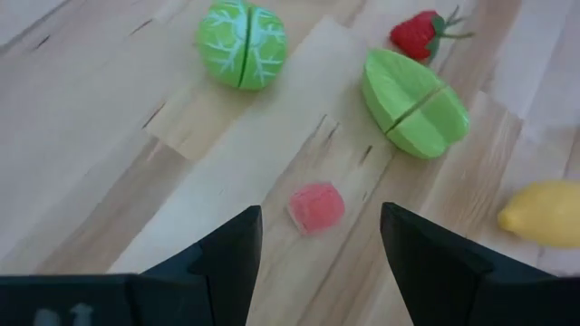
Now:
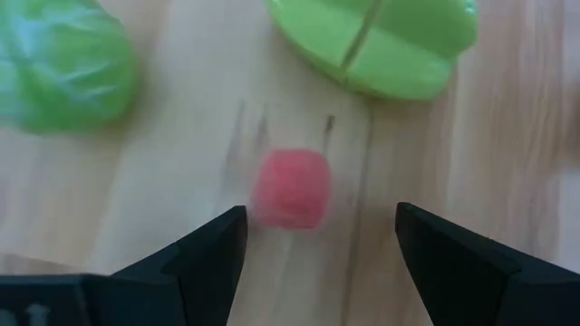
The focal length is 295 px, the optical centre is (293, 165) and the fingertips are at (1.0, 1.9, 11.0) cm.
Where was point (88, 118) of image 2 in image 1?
[253, 83]
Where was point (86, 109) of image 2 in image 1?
[257, 79]
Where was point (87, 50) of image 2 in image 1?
[276, 52]
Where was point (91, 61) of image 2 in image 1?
[274, 58]
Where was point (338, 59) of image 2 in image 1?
[395, 117]
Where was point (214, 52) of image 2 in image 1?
[319, 79]
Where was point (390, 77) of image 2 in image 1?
[416, 137]
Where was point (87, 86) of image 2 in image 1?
[265, 69]
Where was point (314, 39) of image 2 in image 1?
[386, 101]
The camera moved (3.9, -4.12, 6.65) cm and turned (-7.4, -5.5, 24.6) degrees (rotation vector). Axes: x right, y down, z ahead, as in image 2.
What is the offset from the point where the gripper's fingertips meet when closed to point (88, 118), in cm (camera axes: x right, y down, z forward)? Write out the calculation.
In image 1: (253, 83)
Lens distortion: small
With the camera's turn undone = (253, 83) rotated by (7.4, 5.5, -24.6) degrees = (240, 62)
Parallax in x = 240 - 88 = 152 px
Pixels from centre = 240 - 293 = -53 px
Depth = (focal length * move right - pixels from centre * move ahead) / parallax = (295 * 3.9 - (-53) * 6.65) / 152 = (1150.5 - (-352.45)) / 152 = 1502.95 / 152 = 9.9 cm
Right of the camera = (x - centre x) * depth / focal length = (88 - 293) * 9.9 / 295 = -6.9 cm
Down from the camera = (y - centre y) * depth / focal length = (118 - 165) * 9.9 / 295 = -1.6 cm
From the fingertips = (right, down, depth) - fingertips = (-6.9, -1.6, 9.9) - (1.0, 1.9, 11.0) = (-7.9, -3.5, -1.1) cm
Between the fingers? no
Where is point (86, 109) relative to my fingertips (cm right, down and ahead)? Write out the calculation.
In image 1: (257, 79)
Lens distortion: small
With the camera's turn undone = (257, 79) rotated by (7.4, 5.5, -24.6) degrees = (242, 56)
Parallax in x = 242 - 86 = 156 px
Pixels from centre = 242 - 293 = -51 px
Depth = (focal length * move right - pixels from centre * move ahead) / parallax = (295 * 3.9 - (-51) * 6.65) / 156 = (1150.5 - (-339.15)) / 156 = 1489.65 / 156 = 9.5 cm
Right of the camera = (x - centre x) * depth / focal length = (86 - 293) * 9.5 / 295 = -6.7 cm
Down from the camera = (y - centre y) * depth / focal length = (109 - 165) * 9.5 / 295 = -1.8 cm
From the fingertips = (right, down, depth) - fingertips = (-6.7, -1.8, 9.5) - (1.0, 1.9, 11.0) = (-7.7, -3.7, -1.5) cm
Between the fingers? no
